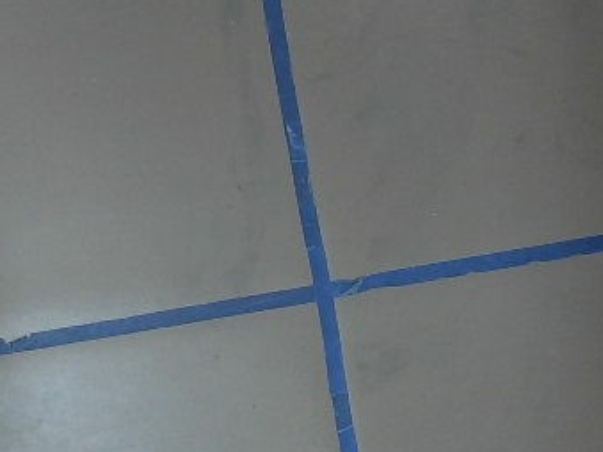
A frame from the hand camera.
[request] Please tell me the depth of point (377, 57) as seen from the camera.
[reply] 46.9 cm.
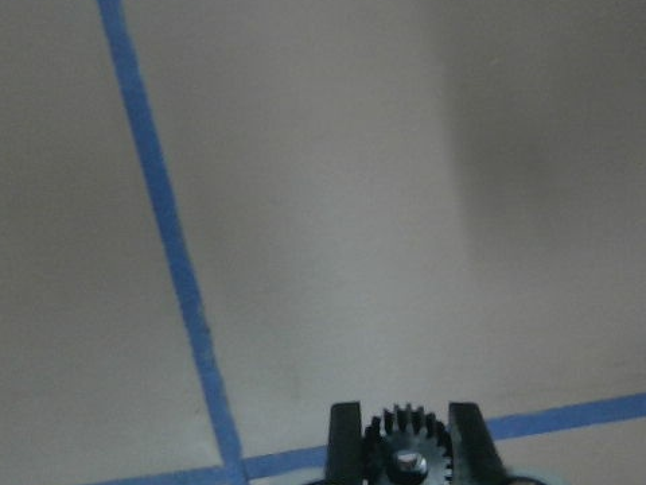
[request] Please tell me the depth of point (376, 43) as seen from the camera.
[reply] 23.0 cm.
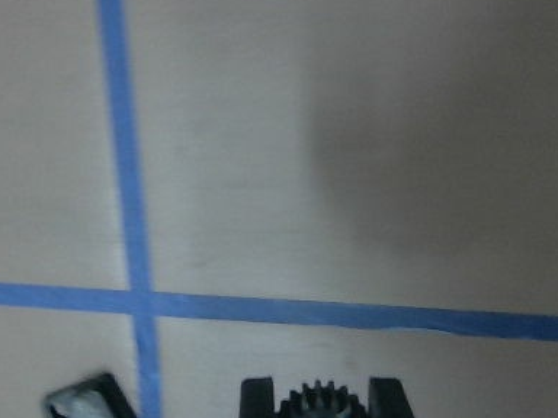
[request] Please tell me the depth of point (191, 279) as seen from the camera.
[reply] 26.3 cm.
